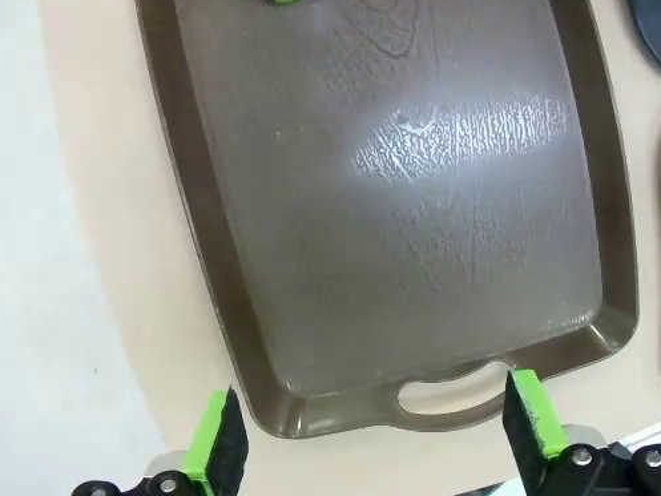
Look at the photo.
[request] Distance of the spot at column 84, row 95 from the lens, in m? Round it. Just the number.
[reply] 0.30
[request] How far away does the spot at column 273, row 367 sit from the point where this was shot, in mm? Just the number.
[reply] 337
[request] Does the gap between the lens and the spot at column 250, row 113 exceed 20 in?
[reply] nope
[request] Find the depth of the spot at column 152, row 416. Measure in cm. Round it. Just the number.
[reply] 36
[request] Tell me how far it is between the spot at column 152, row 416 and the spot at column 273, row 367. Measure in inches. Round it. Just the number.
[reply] 5
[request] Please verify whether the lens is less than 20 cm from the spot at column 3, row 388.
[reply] nope
